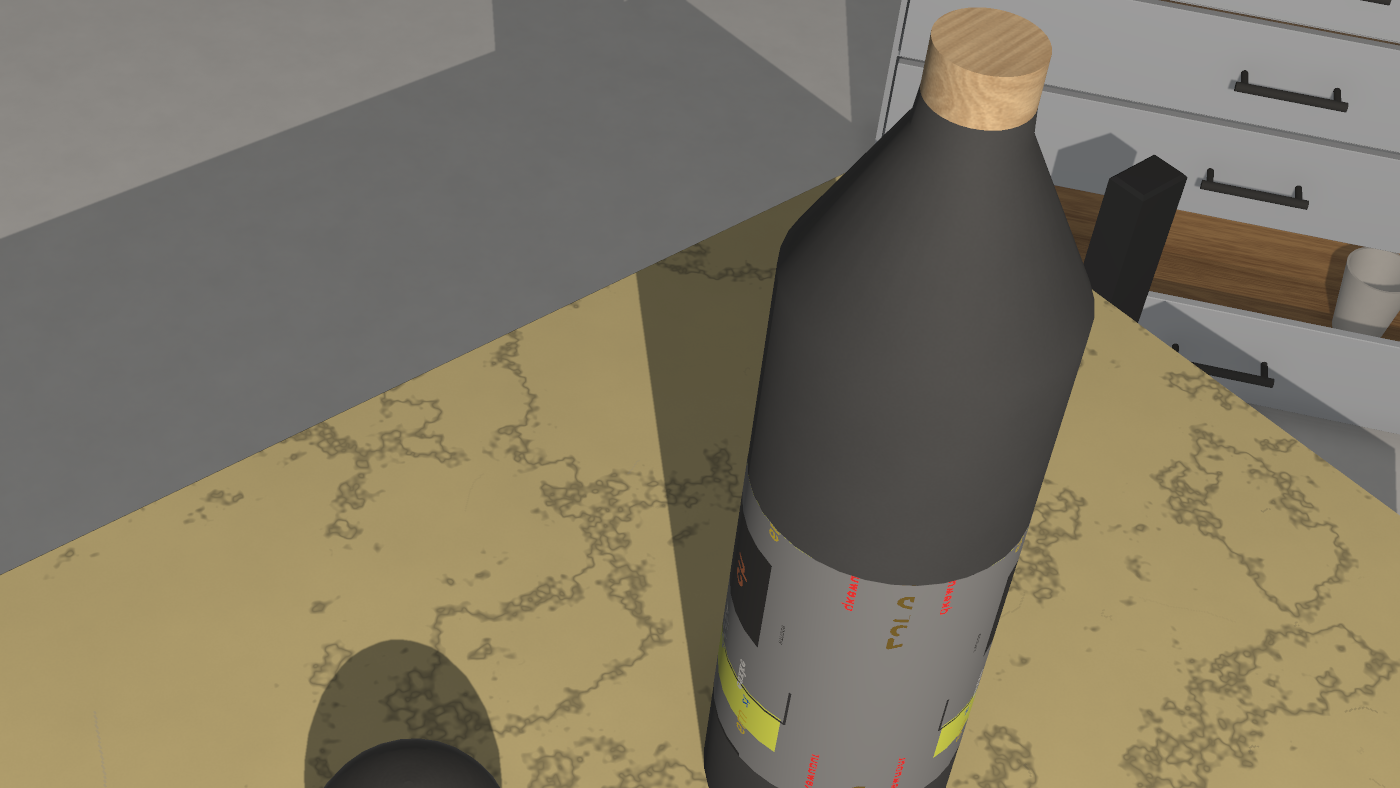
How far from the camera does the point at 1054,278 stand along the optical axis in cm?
48.2

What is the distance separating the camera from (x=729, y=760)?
2.073ft

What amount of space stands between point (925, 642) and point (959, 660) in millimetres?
22

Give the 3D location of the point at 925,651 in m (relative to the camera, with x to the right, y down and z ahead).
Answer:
(0.068, 0.077, 0.557)

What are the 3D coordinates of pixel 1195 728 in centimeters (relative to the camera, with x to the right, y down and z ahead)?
(18.7, 12.6, 69.7)

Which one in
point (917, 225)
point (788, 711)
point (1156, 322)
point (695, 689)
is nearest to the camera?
point (917, 225)

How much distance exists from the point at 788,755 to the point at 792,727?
0.015 m

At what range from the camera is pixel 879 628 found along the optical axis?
54.6cm

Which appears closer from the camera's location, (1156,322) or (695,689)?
(695,689)

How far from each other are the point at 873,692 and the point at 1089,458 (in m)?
0.261

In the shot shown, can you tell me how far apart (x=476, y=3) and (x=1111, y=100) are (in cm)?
97.5

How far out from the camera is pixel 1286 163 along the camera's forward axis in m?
2.137

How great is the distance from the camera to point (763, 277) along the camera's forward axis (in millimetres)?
861

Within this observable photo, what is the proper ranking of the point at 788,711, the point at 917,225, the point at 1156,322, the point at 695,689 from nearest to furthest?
the point at 917,225 < the point at 788,711 < the point at 695,689 < the point at 1156,322

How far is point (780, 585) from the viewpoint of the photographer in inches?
21.84

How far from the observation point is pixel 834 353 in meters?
0.484

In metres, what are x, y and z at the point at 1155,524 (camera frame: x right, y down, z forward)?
(0.190, 0.054, 0.770)

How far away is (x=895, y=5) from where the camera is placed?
2.747m

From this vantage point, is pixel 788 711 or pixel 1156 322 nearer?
pixel 788 711

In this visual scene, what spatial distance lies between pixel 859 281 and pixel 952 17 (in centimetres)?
7.0

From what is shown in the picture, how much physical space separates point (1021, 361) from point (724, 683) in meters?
0.189

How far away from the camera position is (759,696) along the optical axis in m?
0.594
